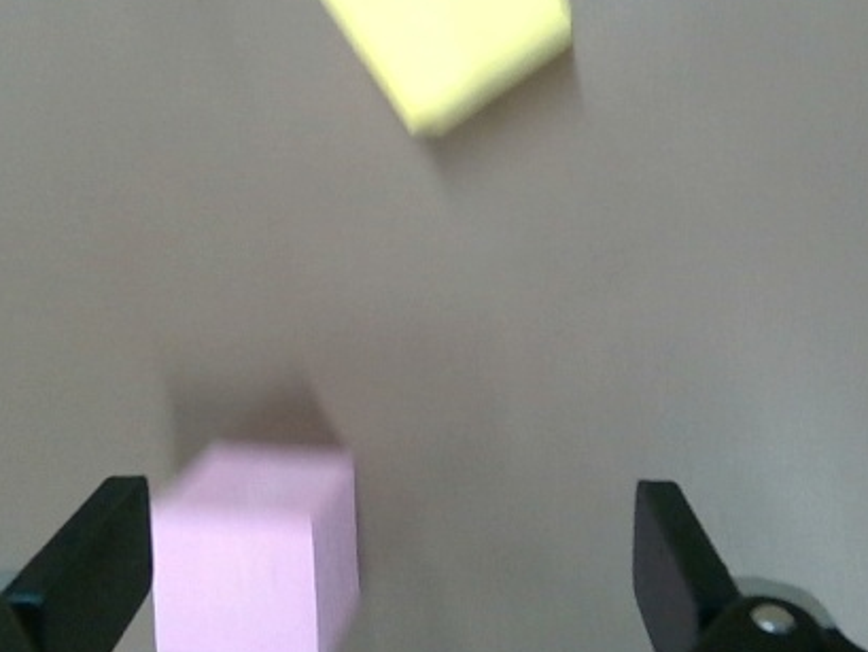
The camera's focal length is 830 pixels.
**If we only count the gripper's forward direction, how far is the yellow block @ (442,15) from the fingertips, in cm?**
About 11.1cm, forward only.

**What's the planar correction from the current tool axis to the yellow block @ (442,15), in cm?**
It's 1.0cm right and 11.7cm up.

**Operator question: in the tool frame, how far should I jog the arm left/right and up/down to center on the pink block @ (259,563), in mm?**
It's 56mm left and 74mm down in the gripper's frame.

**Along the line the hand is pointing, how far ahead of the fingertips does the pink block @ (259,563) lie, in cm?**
12.4cm from the fingertips.

